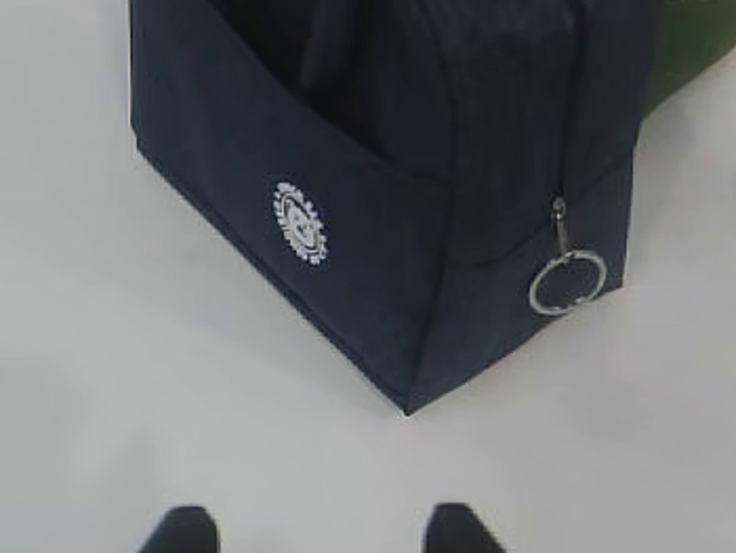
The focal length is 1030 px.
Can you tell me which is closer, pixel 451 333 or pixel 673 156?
pixel 451 333

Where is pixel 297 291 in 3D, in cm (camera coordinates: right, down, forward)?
(-2.4, 0.5, 35.6)

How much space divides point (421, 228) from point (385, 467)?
0.102 meters

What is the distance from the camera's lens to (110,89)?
0.475 metres

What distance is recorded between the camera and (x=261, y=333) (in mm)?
384

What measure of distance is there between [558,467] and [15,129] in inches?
10.75

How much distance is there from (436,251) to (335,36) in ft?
0.209

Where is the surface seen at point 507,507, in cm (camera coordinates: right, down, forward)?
(4.6, 7.6, 34.1)

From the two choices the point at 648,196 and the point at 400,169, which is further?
the point at 648,196

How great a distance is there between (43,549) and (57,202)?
0.515 feet

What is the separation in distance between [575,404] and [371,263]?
0.106 metres

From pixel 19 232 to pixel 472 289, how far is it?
201 mm

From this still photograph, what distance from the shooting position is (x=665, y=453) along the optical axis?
0.360 metres

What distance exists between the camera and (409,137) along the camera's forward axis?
26.9cm

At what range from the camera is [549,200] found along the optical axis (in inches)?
11.67

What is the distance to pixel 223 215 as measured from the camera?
0.374 metres

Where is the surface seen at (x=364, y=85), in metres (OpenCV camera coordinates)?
(-0.001, -0.050, 0.275)

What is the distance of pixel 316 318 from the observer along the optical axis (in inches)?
14.40

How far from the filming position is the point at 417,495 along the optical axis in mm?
342

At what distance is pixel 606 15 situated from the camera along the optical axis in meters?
0.260

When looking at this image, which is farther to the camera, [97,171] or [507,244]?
[97,171]
